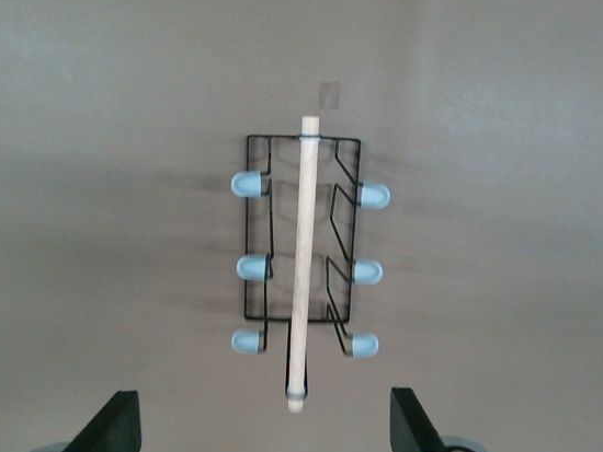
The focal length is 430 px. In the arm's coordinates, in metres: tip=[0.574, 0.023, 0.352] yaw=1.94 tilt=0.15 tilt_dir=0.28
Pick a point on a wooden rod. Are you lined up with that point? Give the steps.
Wooden rod: pixel (302, 258)
Going straight down, the gripper lands at: (289, 218)
Gap right in the image ≈ 0.014 m
Gap up in the image ≈ -0.002 m
Image right, in the arm's axes = (cos(yaw), sin(yaw)) = (cos(1.94), sin(1.94)) = (-0.361, 0.933)
Image up, in the arm's axes = (-sin(yaw), cos(yaw)) = (-0.933, -0.361)
Move = gap right * image right + gap up * image up = 0.014 * (-0.361, 0.933) + (-0.002) * (-0.933, -0.361) = (-0.003, 0.014) m
Target = tip + move = (0.574, 0.023) + (-0.003, 0.014) = (0.571, 0.037) m
Distance to move = sqrt((-0.003)^2 + 0.014^2) = 0.014 m
Lined up (within 0.02 m)? 0.014 < 0.02, so yes
